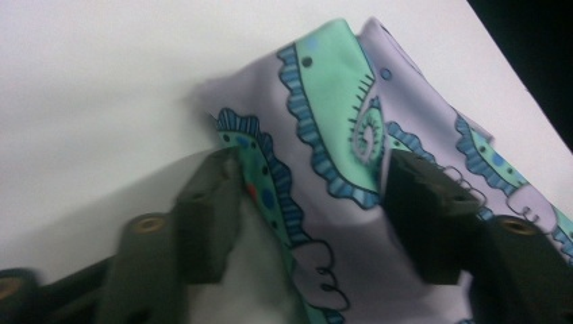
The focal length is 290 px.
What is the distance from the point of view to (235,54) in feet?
0.42

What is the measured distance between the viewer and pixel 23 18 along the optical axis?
94 millimetres

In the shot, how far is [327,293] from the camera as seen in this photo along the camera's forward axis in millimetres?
85

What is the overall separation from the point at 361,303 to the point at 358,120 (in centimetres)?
5.1

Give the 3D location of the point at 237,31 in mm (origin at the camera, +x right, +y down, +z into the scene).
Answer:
(-23, -60, 134)

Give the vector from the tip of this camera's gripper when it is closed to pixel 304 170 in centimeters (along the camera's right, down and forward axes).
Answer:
(-0.5, -0.5, -3.3)

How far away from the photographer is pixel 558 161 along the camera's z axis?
0.25 m

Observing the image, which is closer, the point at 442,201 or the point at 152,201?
the point at 442,201

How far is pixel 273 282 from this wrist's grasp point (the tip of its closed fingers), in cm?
4.2

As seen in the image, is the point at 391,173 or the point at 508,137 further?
the point at 508,137

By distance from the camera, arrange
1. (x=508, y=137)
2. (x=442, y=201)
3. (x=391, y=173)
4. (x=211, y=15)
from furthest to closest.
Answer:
1. (x=508, y=137)
2. (x=211, y=15)
3. (x=391, y=173)
4. (x=442, y=201)

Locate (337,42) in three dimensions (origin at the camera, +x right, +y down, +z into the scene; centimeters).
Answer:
(1.5, -3.5, 8.5)

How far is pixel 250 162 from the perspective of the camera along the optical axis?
9.1 centimetres

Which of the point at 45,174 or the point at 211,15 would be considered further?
the point at 211,15

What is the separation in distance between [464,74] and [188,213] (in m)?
0.24

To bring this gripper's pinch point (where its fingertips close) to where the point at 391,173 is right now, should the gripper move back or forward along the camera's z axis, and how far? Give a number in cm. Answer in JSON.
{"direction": "back", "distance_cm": 2.3}

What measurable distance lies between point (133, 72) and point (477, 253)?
0.12m

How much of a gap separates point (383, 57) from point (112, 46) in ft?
0.36

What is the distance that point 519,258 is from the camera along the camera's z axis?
2.20 inches

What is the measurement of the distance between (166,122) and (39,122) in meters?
0.04

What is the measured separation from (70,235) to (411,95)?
5.45 inches

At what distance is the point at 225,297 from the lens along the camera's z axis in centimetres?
9.5

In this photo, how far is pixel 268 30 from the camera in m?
0.14

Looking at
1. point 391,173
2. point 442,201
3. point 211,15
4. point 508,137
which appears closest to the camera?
point 442,201

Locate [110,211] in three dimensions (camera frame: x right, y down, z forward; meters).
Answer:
(-0.052, 0.014, 0.086)

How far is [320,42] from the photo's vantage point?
0.276 feet

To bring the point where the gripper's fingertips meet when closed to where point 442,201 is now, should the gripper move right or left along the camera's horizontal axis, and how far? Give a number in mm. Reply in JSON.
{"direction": "right", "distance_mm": 27}
